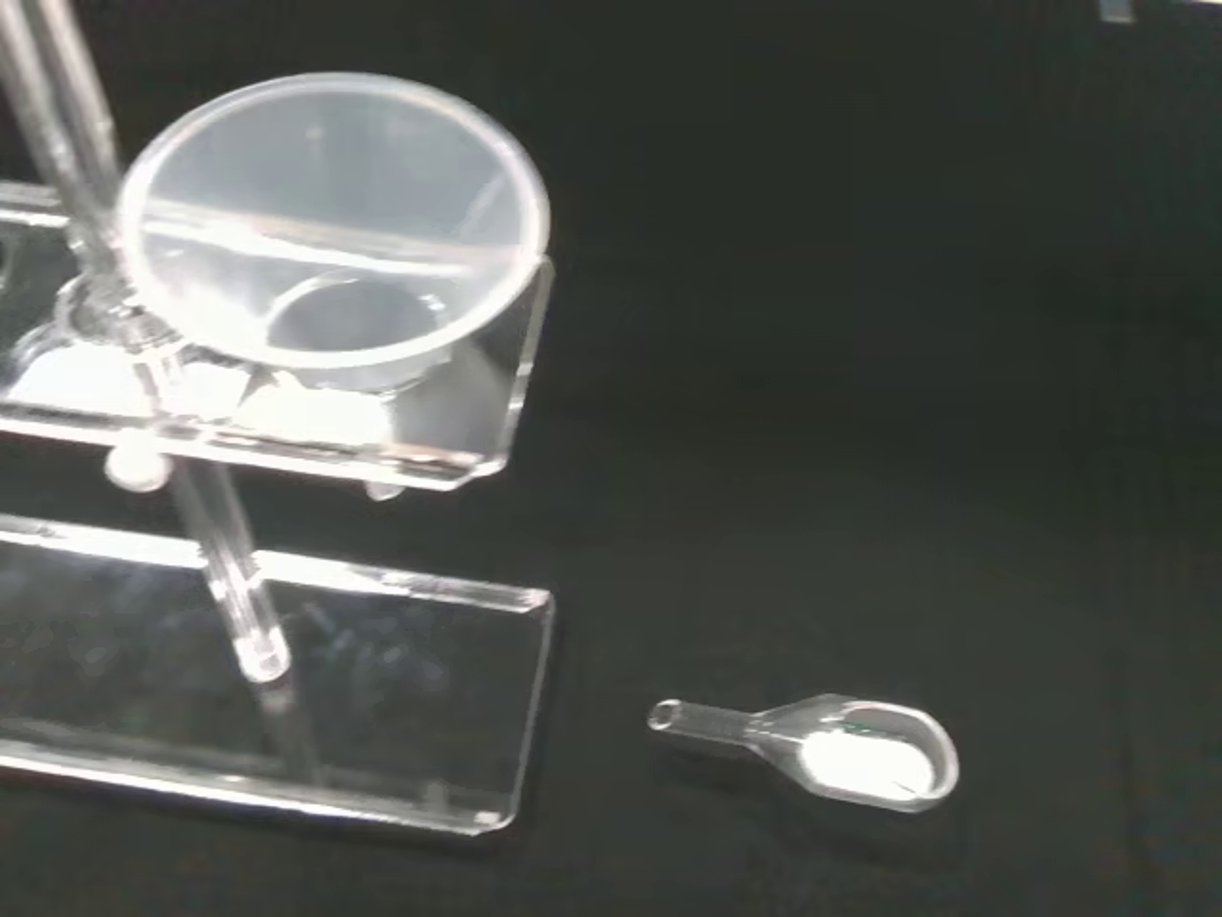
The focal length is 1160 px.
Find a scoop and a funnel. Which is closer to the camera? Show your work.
Scoop: at (841, 749), depth ~ 41.4 cm
Funnel: at (335, 230), depth ~ 29.0 cm
Comparison: 29.0 < 41.4
Closer to the camera: funnel
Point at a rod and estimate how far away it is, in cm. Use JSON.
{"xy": [77, 134], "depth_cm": 25.2}
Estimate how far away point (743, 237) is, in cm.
60.2
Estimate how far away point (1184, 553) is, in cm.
48.9
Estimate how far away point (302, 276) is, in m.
0.285
